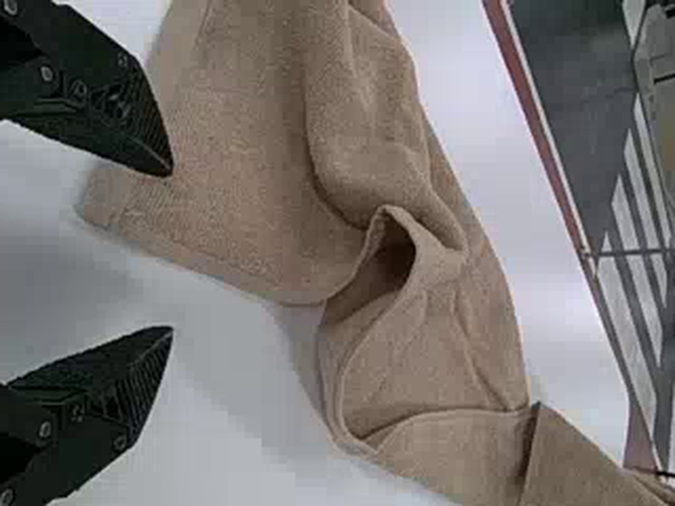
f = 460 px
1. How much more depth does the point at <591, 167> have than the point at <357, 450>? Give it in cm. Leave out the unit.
345.2
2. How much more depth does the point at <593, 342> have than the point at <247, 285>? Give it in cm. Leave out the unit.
43.2
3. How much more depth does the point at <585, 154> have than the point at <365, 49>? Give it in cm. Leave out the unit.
332.7
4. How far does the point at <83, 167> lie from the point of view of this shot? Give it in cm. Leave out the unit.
20.8
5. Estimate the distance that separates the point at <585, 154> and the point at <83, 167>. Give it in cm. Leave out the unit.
408.0
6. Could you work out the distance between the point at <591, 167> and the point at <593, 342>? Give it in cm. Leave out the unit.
357.4
